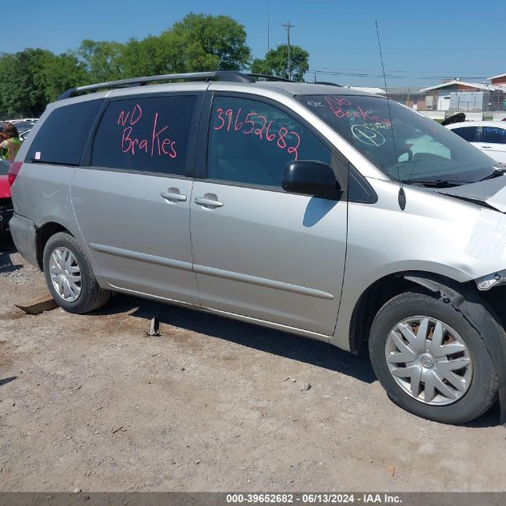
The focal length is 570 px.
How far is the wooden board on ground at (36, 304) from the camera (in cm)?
531.2
